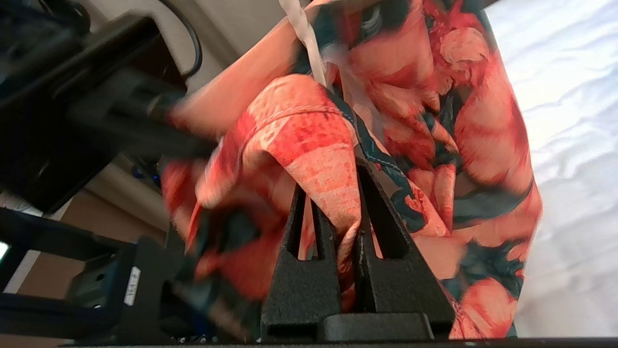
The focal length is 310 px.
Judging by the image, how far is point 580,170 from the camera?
1.258ft

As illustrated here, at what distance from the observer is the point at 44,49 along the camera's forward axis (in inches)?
5.58

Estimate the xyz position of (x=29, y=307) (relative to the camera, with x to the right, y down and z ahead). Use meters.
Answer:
(-0.231, 0.108, 0.250)

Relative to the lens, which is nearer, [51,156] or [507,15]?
[51,156]

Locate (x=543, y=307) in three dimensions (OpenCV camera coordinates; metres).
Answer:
(0.246, 0.139, 0.320)

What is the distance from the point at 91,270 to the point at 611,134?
63.7cm

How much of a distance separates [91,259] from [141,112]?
0.282 m

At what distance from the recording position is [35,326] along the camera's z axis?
0.259 metres

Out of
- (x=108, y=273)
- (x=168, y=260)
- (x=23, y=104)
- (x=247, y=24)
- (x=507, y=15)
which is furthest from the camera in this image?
(x=247, y=24)

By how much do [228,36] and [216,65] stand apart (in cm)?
11.9

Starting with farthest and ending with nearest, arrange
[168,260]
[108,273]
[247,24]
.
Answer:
[247,24], [168,260], [108,273]

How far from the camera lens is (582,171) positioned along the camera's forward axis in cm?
38.1

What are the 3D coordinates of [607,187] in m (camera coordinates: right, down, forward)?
(0.348, 0.014, 0.356)

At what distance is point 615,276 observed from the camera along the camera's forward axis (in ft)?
1.006

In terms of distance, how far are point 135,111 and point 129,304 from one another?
0.253 metres

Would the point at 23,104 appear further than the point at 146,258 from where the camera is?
No

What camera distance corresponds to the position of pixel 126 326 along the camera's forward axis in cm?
29.5

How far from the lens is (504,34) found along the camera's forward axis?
1.917ft

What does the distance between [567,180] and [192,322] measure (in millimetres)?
554

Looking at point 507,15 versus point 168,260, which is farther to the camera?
point 507,15

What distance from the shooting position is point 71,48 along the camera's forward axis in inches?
5.72

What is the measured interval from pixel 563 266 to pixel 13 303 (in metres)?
0.523

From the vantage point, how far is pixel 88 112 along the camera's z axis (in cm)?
14.2
